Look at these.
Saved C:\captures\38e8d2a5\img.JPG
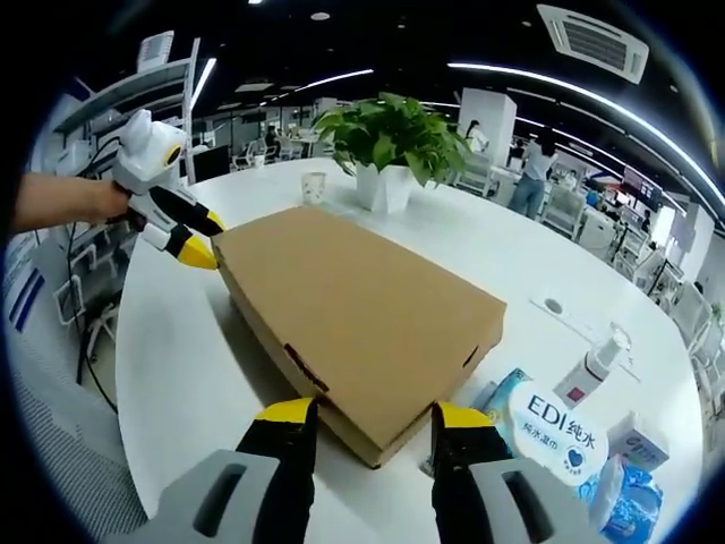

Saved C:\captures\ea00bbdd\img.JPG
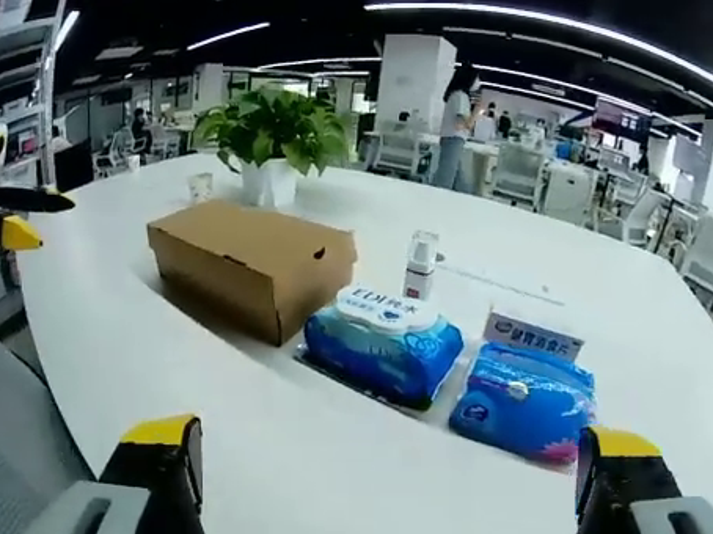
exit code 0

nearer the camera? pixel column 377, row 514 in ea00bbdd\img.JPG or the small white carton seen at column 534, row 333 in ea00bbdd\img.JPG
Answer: pixel column 377, row 514 in ea00bbdd\img.JPG
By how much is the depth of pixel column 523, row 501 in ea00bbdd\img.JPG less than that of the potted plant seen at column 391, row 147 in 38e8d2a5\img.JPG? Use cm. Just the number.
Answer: 20.9
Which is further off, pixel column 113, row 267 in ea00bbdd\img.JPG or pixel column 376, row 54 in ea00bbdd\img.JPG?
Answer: pixel column 376, row 54 in ea00bbdd\img.JPG
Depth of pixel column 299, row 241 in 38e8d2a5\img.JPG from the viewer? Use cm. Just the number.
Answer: 21.0
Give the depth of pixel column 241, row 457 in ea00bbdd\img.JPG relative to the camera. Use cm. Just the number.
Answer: 23.4
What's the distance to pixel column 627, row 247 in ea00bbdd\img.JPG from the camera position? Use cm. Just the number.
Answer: 79.5
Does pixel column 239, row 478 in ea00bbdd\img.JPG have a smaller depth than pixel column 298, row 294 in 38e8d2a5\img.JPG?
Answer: no
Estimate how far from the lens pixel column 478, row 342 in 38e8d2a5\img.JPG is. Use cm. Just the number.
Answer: 13.3
